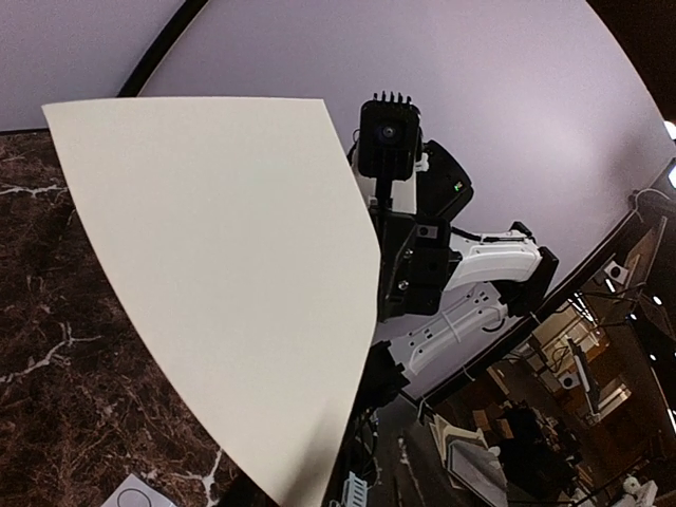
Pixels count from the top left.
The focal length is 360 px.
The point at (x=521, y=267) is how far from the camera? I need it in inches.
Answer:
The point at (x=521, y=267) sits about 17.4 in away.
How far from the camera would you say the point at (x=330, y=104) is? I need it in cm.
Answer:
About 66.2 cm.
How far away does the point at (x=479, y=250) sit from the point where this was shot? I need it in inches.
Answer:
It's roughly 16.1 in from the lens.
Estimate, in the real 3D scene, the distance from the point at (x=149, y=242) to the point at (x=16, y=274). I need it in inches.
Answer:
approx 16.1 in
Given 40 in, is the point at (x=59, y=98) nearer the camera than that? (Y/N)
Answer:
Y
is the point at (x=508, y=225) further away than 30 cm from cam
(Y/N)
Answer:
Y
